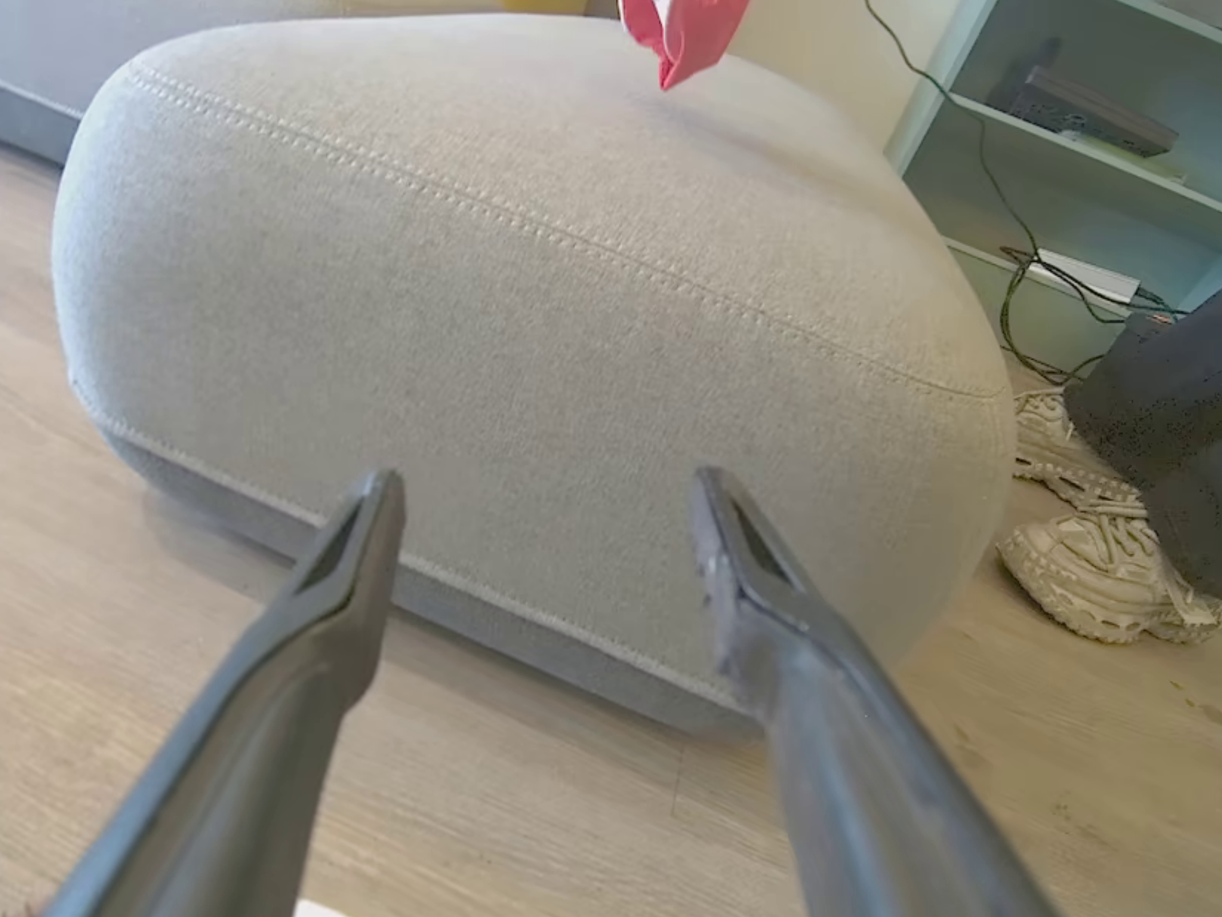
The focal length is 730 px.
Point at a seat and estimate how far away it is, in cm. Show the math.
Location: (516, 261)
Edge pixels: (87, 119), (996, 523)
Apparent size = √((996 − 87)² + (523 − 119)²) = 995 px
Actual size ≈ 53.0 cm
Depth = focal length × actual size / apparent size = 730 × 53.0 / 995 = 38.9 cm
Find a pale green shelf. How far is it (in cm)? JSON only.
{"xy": [1123, 83], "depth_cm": 144.0}
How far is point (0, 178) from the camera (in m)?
0.889
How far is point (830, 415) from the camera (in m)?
0.346
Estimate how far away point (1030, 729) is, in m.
0.645
